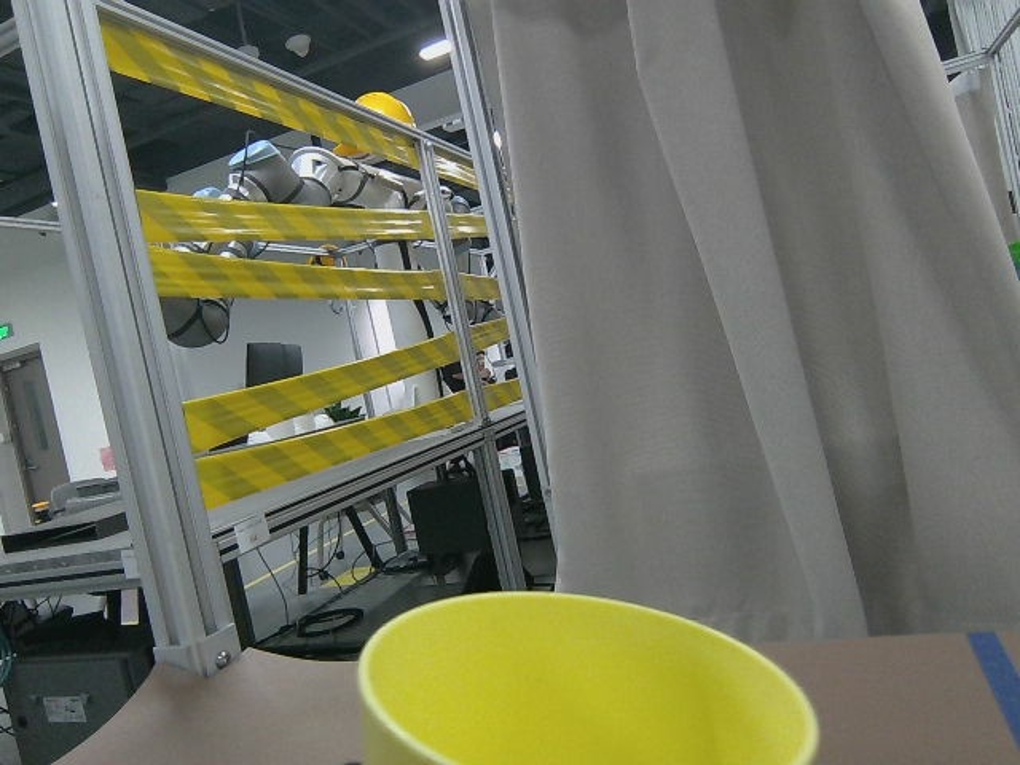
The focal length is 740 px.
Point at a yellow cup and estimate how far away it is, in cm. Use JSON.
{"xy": [504, 678], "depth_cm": 17.1}
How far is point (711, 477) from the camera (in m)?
0.866
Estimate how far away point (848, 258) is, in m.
0.791
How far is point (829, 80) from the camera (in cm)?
77.4
